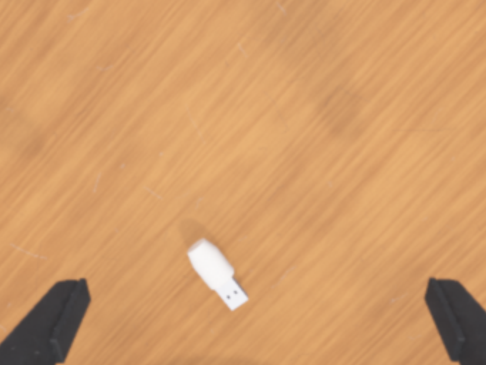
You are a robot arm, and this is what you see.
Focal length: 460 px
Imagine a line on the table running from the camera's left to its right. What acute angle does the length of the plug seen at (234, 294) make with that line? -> roughly 54 degrees
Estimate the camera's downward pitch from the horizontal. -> roughly 77 degrees
